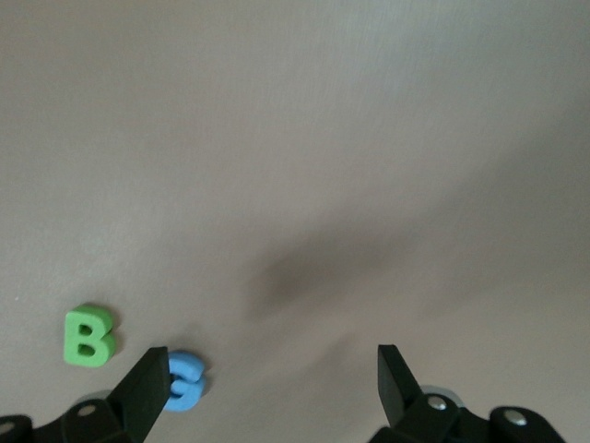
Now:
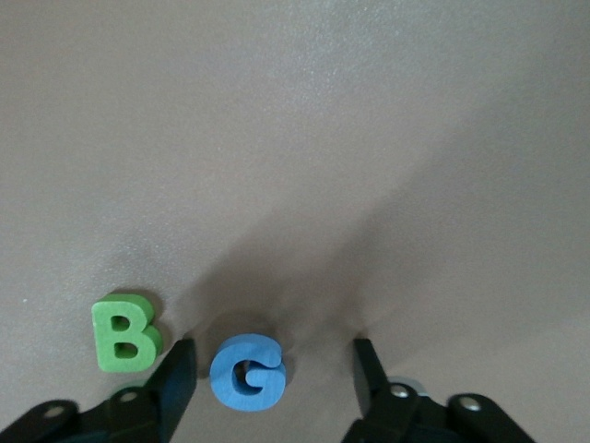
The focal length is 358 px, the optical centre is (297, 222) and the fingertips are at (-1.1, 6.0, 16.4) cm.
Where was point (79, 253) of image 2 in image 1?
[63, 271]
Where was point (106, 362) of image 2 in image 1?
[70, 356]
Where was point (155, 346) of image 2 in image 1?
[108, 350]
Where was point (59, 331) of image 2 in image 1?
[38, 326]
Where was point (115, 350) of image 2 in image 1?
[78, 349]
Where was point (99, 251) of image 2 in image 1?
[78, 272]
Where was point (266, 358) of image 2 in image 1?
[189, 373]
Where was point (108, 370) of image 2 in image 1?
[70, 362]
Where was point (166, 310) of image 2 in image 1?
[122, 324]
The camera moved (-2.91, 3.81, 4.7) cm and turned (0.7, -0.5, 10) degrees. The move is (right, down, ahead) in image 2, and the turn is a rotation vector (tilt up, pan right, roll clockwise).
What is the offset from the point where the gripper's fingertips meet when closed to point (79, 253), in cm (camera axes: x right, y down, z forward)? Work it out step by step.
In image 1: (63, 271)
Lens distortion: small
With the camera's turn undone = (63, 271) rotated by (-0.7, 0.5, -10) degrees = (79, 315)
Shift in y = 315 − 253 = 62 px
Pixels from centre = 315 − 222 = 93 px
Depth = (focal length × move down − pixels from centre × move ahead) / shift = (358 × 3.81 − 93 × 4.7) / 62 = (1363.98 − 437.1) / 62 = 926.88 / 62 = 14.9 cm
Right of the camera = (x − centre x) × depth / focal length = (79 − 297) × 14.9 / 358 = -9.1 cm
Down from the camera = (y − centre y) × depth / focal length = (253 − 222) × 14.9 / 358 = 1.3 cm
Offset = (right, down, depth) − fingertips = (-9.1, 1.3, 14.9) − (-1.1, 6.0, 16.4) = (-8.0, -4.7, -1.5) cm
Would closing now pinch that exact spot? no
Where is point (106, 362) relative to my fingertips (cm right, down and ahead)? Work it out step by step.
In image 1: (70, 356)
Lens distortion: small
With the camera's turn undone = (70, 356) rotated by (-0.7, 0.5, -10) degrees = (100, 397)
Shift in y = 397 − 362 = 35 px
Pixels from centre = 397 − 222 = 175 px
Depth = (focal length × move down − pixels from centre × move ahead) / shift = (358 × 3.81 − 175 × 4.7) / 35 = (1363.98 − 822.5) / 35 = 541.48 / 35 = 15.5 cm
Right of the camera = (x − centre x) × depth / focal length = (106 − 297) × 15.5 / 358 = -8.3 cm
Down from the camera = (y − centre y) × depth / focal length = (362 − 222) × 15.5 / 358 = 6.1 cm
Offset = (right, down, depth) − fingertips = (-8.3, 6.1, 15.5) − (-1.1, 6.0, 16.4) = (-7.2, 0.1, -0.9) cm
Would closing now pinch that exact spot? no
